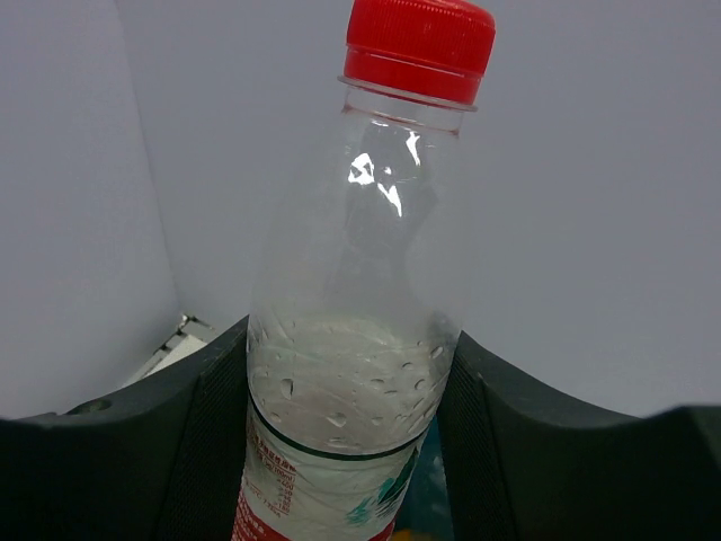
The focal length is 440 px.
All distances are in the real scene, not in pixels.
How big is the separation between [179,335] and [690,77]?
1.991 feet

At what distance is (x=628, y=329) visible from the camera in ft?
1.124

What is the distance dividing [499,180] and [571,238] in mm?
68

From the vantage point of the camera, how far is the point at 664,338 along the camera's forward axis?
33.4 cm

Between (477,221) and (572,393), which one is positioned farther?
(572,393)

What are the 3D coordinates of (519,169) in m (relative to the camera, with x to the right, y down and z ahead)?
(0.107, -0.074, 0.309)

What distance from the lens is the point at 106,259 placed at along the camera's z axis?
48.2 centimetres

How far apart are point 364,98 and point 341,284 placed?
0.041 meters

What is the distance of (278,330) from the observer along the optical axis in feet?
0.358

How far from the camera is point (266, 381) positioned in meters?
0.113

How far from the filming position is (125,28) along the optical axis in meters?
0.390

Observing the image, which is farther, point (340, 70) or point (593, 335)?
point (593, 335)

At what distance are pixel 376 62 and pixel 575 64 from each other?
0.226 metres

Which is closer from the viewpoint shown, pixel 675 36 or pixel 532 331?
pixel 675 36

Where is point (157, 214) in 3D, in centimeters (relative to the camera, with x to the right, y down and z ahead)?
(-25.4, -7.1, 52.6)

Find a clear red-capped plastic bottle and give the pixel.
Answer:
(358, 337)

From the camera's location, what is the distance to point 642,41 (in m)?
0.241

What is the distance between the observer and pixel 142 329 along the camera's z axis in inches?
22.70
